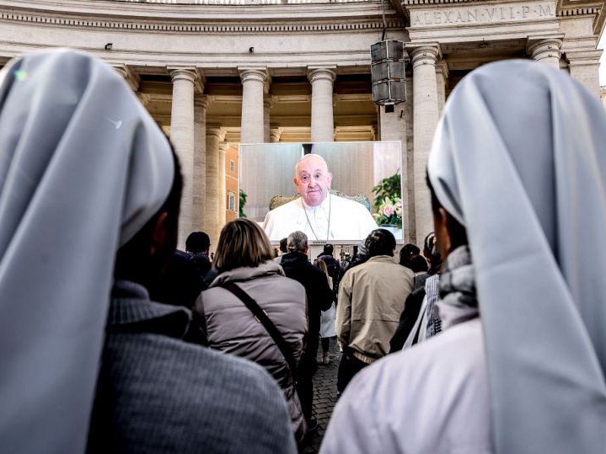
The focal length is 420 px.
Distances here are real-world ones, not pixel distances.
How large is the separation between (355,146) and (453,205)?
543 inches

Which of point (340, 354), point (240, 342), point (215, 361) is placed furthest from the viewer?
point (340, 354)

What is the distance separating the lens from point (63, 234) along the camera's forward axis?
31.5 inches

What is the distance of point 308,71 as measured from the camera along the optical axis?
17.4 meters

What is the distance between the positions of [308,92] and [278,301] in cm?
1837

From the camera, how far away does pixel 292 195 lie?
47.1ft

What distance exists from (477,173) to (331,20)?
18091mm

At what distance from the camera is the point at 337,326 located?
153 inches

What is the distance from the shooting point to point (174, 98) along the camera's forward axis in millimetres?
17094

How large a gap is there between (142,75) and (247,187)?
8.65 metres

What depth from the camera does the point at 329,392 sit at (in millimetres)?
5274

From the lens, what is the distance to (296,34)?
1734 centimetres

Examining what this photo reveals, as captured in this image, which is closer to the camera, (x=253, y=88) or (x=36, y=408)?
(x=36, y=408)

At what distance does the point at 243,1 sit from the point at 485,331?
70.0ft

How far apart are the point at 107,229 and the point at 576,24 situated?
2102 centimetres

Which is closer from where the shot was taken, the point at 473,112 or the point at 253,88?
the point at 473,112

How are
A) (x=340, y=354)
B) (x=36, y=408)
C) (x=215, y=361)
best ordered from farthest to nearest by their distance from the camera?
(x=340, y=354), (x=215, y=361), (x=36, y=408)

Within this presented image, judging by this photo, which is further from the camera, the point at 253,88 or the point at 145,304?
the point at 253,88

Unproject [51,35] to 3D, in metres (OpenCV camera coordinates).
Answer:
(-9.89, -7.53, 16.58)

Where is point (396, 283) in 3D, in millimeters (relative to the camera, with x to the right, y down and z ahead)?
(821, 495, 3702)

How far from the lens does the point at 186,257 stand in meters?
3.76

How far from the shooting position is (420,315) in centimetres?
236

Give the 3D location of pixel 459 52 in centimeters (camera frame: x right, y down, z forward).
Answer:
(607, -675, 1635)
